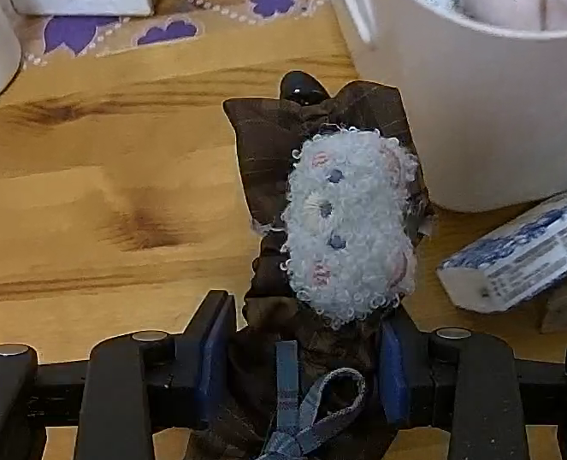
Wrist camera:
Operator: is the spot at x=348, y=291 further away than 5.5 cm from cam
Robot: yep
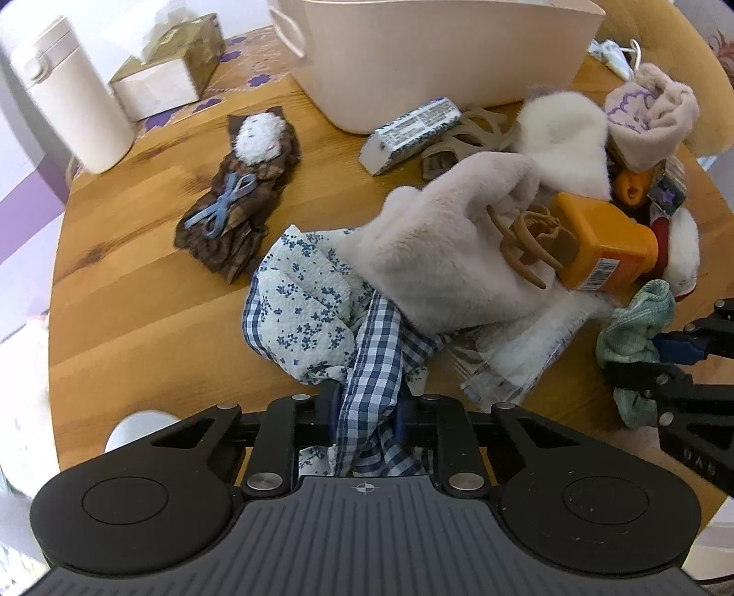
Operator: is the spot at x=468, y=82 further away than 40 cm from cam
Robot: nope
